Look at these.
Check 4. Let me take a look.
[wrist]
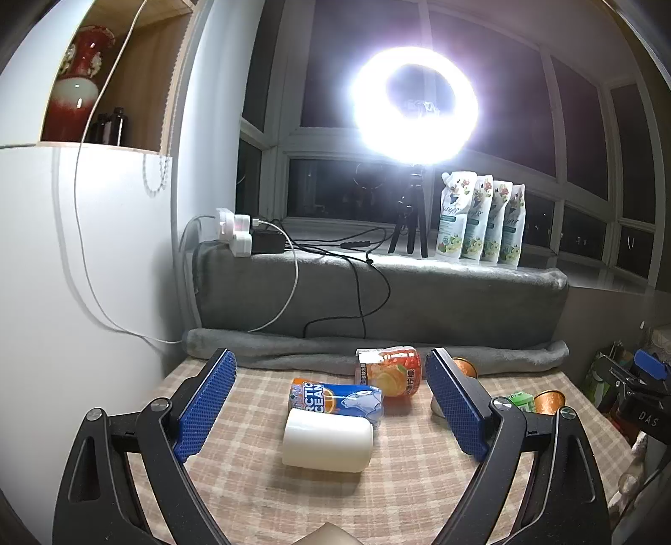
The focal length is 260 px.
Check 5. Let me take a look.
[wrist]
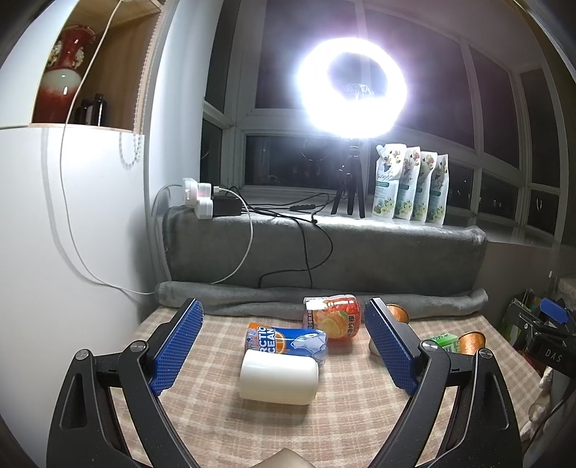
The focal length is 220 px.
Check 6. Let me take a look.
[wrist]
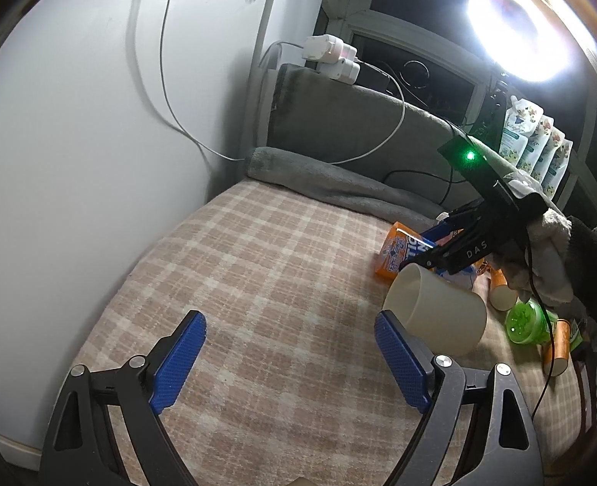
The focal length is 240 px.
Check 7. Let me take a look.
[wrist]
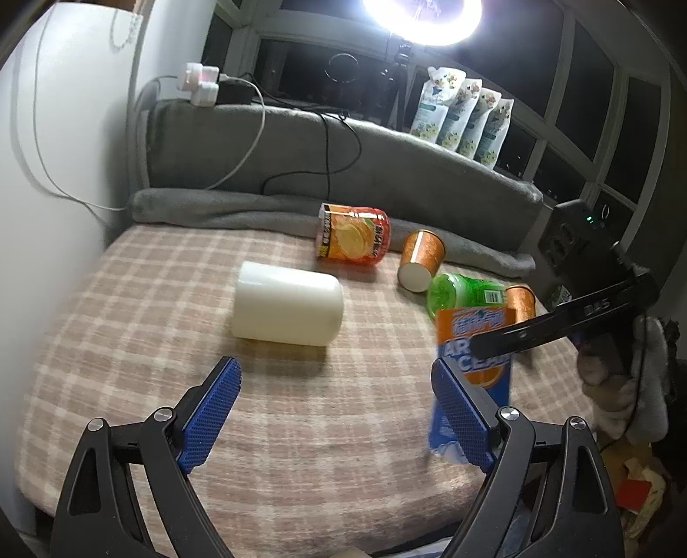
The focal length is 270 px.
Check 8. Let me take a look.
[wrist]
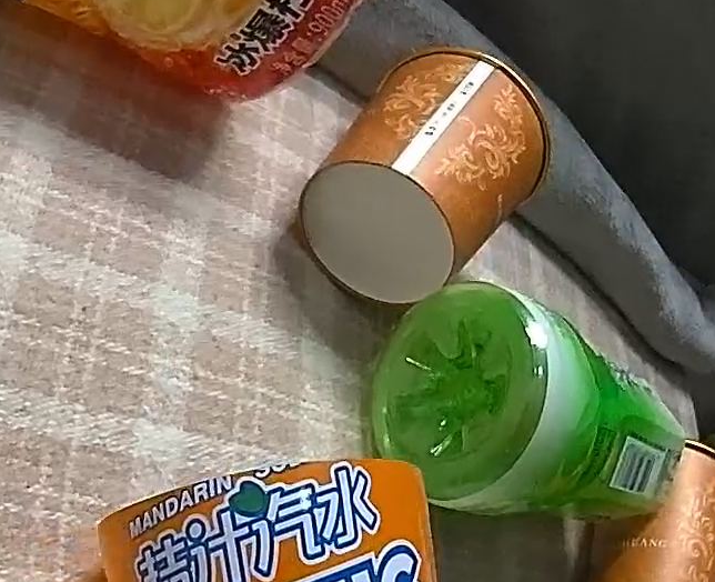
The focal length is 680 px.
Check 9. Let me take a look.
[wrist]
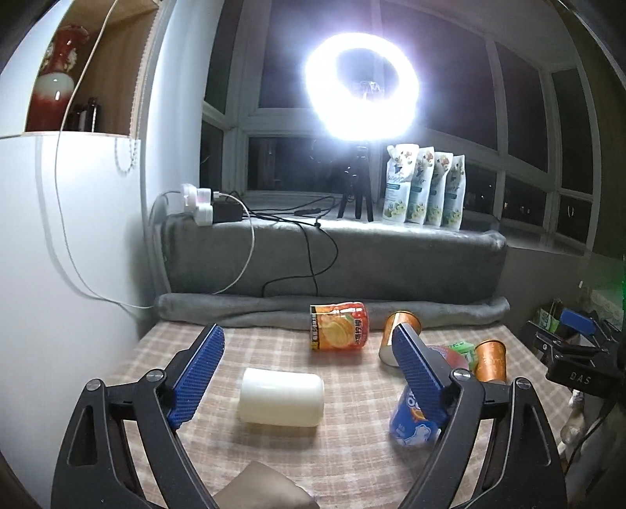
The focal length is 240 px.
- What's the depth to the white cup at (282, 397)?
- About 239 millimeters
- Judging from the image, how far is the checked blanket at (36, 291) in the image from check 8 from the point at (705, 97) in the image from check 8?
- About 360 millimeters
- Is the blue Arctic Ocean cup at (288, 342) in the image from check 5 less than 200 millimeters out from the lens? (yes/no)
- No
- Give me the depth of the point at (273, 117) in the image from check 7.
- About 355 millimeters
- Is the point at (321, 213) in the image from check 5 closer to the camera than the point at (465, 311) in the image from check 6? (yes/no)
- No
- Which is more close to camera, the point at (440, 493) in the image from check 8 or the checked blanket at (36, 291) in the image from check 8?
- The checked blanket at (36, 291) in the image from check 8
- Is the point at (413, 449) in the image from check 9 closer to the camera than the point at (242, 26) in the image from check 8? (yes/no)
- No
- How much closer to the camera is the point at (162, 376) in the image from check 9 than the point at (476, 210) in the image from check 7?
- 425 millimeters
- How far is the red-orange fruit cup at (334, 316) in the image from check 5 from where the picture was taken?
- About 354 millimeters
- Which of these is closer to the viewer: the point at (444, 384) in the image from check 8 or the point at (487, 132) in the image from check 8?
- The point at (444, 384) in the image from check 8
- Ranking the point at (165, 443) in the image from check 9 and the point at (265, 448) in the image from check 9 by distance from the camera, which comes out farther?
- The point at (265, 448) in the image from check 9
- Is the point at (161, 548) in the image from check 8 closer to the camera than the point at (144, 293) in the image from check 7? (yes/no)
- Yes
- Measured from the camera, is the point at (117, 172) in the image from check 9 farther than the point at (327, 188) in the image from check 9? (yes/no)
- No
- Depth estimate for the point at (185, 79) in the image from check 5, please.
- About 490 millimeters
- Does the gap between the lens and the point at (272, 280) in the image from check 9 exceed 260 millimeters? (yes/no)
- Yes
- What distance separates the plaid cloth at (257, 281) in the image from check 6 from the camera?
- About 225 millimeters
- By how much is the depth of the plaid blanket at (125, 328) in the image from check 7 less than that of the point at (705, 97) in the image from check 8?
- 143 millimeters
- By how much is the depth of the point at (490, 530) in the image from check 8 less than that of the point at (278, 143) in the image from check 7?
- 151 millimeters
